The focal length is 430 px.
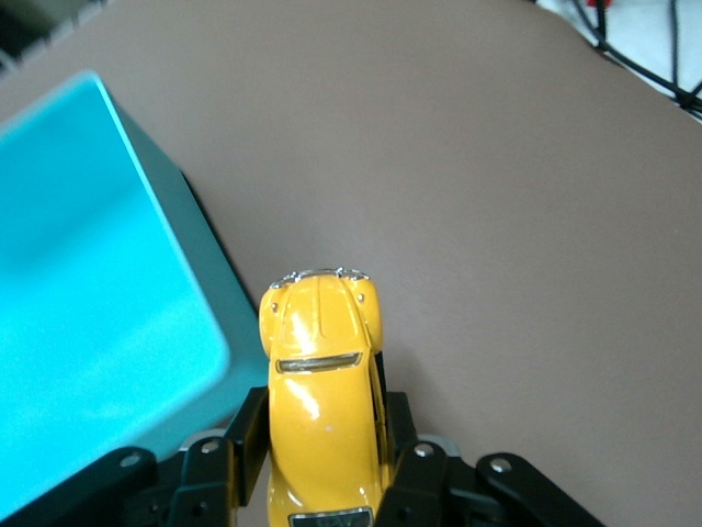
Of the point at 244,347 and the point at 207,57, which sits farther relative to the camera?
the point at 207,57

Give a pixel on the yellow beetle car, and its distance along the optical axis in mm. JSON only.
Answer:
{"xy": [325, 374], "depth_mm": 143}

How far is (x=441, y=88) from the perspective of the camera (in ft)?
1.150

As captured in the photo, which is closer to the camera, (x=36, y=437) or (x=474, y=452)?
(x=474, y=452)

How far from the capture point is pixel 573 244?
0.954ft

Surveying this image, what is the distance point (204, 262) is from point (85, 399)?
17.4 centimetres

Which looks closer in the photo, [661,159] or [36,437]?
[661,159]

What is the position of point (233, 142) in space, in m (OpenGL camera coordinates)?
(-0.109, 0.113, -0.379)

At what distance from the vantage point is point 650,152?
0.298 m

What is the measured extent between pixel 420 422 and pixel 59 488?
217 millimetres

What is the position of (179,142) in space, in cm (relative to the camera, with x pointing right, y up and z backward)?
(-16.3, 11.7, -39.3)

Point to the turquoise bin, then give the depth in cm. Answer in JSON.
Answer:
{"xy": [88, 329], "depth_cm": 35.2}

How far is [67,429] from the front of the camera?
0.329 metres

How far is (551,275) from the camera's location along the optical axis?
28.8 cm

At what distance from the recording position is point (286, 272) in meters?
0.330

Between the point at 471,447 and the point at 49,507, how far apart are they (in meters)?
0.232

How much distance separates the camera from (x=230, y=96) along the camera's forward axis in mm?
396

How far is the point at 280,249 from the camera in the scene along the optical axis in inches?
13.27

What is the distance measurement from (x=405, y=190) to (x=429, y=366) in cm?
13.4
